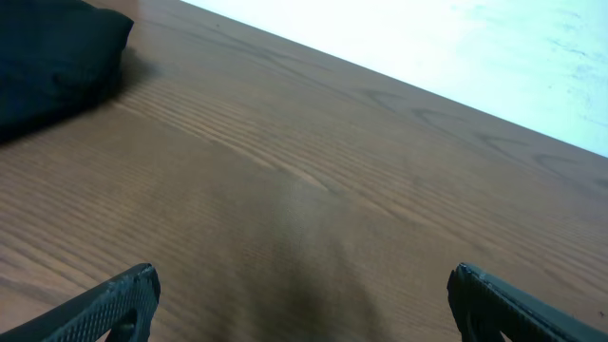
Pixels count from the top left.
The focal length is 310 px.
Q1. Estimate how far the black fabric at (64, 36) sits to the left or right of the gripper tips.
1. 23 cm left 2. 23 cm right
A1. 1

Q2. Seen from my wrist camera, is the black fabric above or below my line, and how far?
1. 6 cm down 2. 6 cm up
A2. 2

